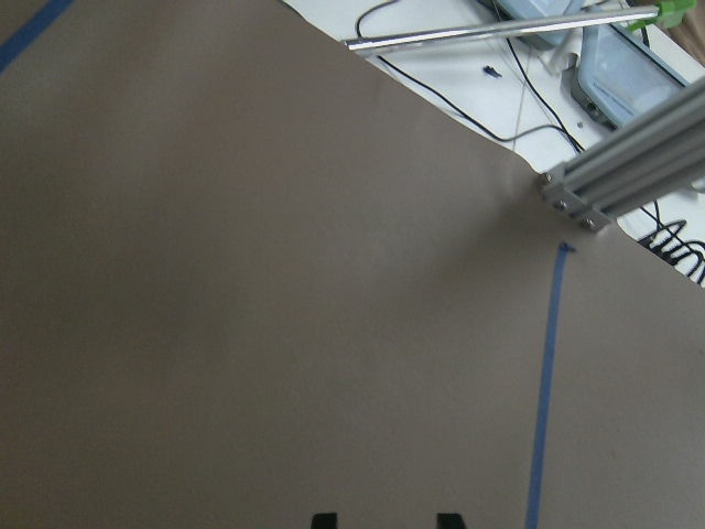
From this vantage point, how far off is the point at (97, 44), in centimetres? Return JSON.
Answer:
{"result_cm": 30.2}
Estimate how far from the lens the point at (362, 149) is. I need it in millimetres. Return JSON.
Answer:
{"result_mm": 370}
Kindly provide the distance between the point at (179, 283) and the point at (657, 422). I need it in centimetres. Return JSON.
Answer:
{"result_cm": 38.5}
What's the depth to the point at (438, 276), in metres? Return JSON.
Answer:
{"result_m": 0.361}
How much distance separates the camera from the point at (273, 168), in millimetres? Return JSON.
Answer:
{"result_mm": 329}
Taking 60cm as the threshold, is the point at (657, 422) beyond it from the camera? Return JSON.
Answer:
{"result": false}
